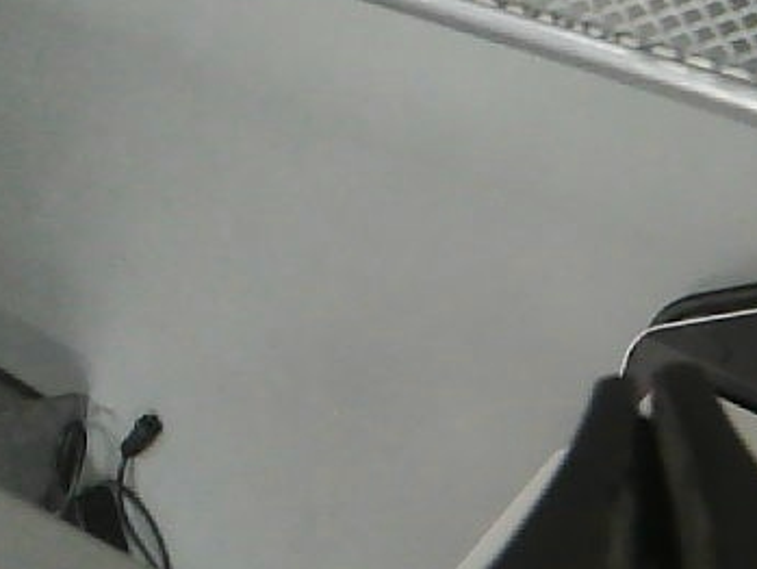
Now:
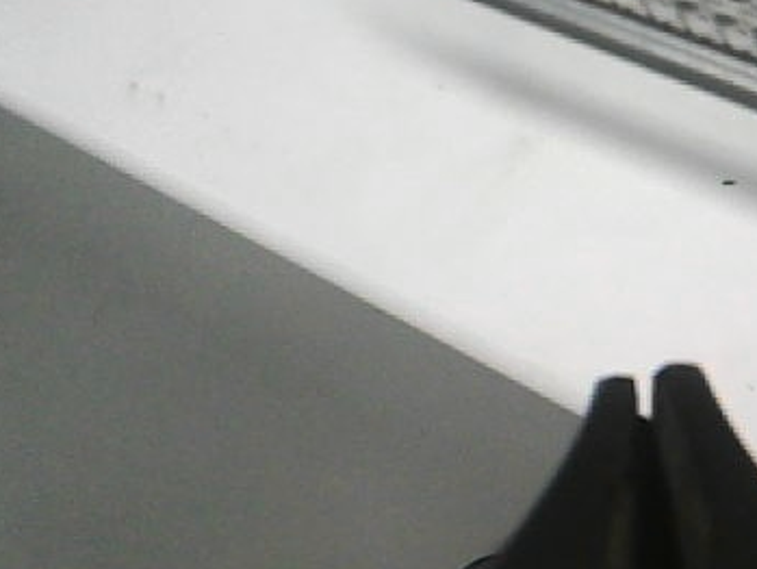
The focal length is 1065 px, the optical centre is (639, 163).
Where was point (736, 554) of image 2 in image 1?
on the gripper
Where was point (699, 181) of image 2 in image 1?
out of view
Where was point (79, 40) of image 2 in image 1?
out of view
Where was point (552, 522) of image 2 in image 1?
on the gripper
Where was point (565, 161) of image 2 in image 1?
out of view
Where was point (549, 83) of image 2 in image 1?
out of view
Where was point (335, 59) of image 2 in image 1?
out of view
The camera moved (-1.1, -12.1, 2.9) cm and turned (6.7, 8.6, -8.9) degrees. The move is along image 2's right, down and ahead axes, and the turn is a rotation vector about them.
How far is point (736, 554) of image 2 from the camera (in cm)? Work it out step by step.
Same point in image 1: it moves with the camera, so can't triangulate
Depth ≈ 7.7 cm
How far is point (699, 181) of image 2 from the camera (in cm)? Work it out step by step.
Same point in image 1: out of view, so can't triangulate
Depth ≈ 24.2 cm
